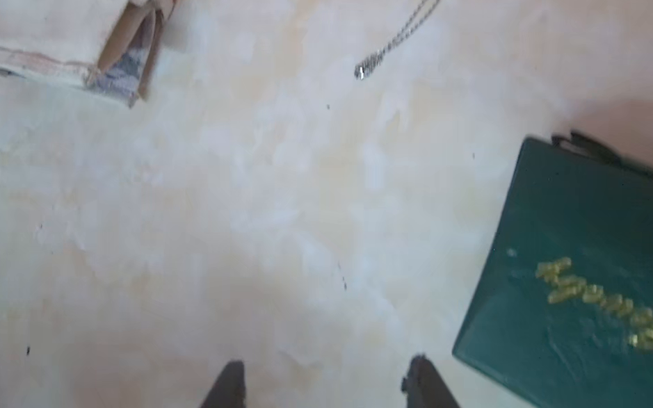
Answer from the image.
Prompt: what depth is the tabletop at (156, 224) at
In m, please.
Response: 0.330

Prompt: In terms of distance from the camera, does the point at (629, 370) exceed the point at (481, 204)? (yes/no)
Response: No.

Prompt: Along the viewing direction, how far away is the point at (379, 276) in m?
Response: 0.244

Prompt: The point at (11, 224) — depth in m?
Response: 0.428

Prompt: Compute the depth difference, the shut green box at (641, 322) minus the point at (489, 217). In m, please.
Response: -0.060

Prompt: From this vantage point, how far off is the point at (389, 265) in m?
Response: 0.242

